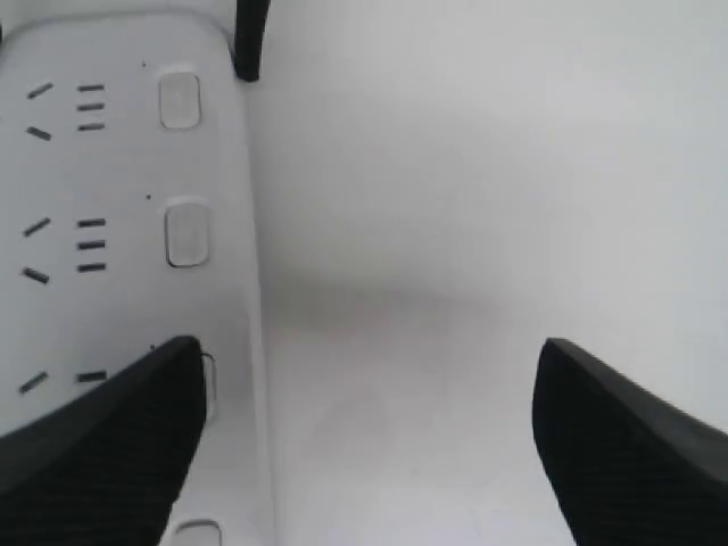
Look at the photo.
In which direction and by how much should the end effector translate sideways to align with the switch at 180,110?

55 millimetres to the left

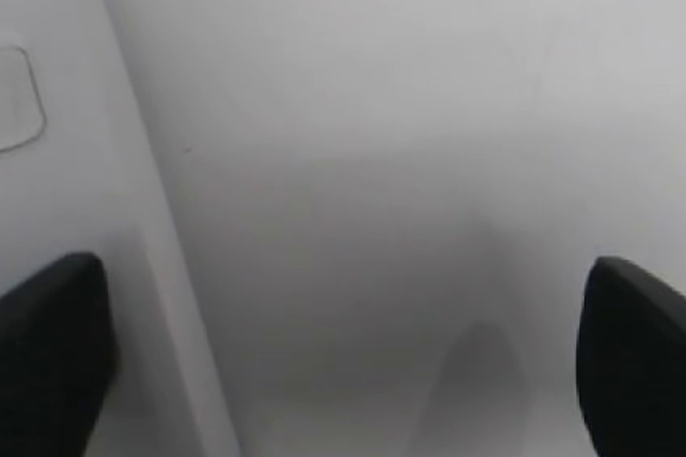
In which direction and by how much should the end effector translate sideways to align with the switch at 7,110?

55 millimetres to the left

